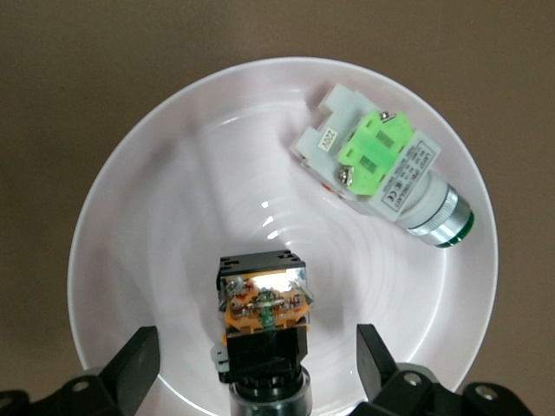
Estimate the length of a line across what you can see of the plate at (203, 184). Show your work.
Real size ≈ 17.9 cm
Edge pixels: (75, 236), (495, 236)
Apparent size = 495 − 75 = 420 px
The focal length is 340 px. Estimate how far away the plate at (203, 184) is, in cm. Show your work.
Distance from the camera = focal length × real size / apparent size = 340 × 17.9 / 420 = 14.5 cm
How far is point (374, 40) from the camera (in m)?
0.15
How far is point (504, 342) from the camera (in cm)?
18.8
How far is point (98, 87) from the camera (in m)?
0.13
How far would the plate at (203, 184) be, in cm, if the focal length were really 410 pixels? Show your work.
Distance from the camera = focal length × real size / apparent size = 410 × 17.9 / 420 = 17.5 cm
